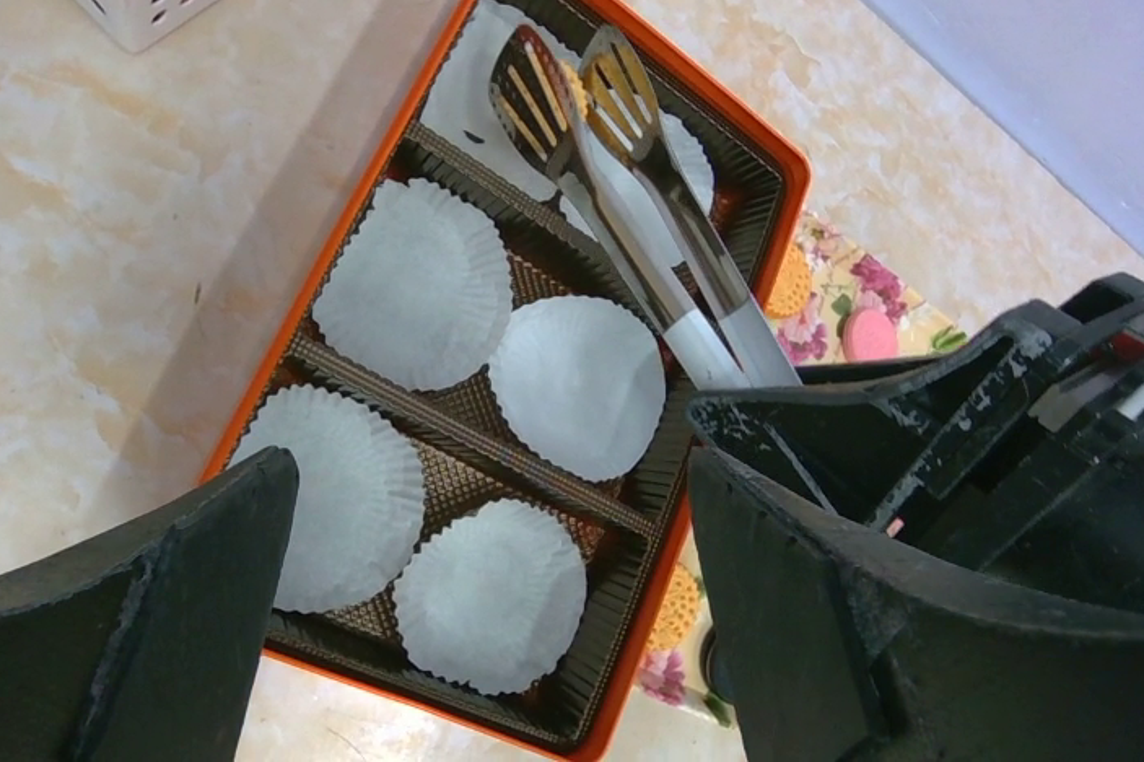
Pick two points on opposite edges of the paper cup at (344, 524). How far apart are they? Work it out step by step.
Actual span: about 9.5 cm
Edge pixels: (304, 386), (366, 599)
Apparent span = sqrt((366 - 304)^2 + (599 - 386)^2) = 222 px
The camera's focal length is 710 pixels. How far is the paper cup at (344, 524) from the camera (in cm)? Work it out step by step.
Depth = focal length * actual span / apparent span = 710 * 9.5 / 222 = 30.4 cm
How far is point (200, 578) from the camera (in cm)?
10.1
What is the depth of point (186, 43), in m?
0.308
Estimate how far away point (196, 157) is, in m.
0.306
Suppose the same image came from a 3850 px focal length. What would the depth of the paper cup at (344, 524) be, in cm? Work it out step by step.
Depth = focal length * actual span / apparent span = 3850 * 9.5 / 222 = 164.8 cm
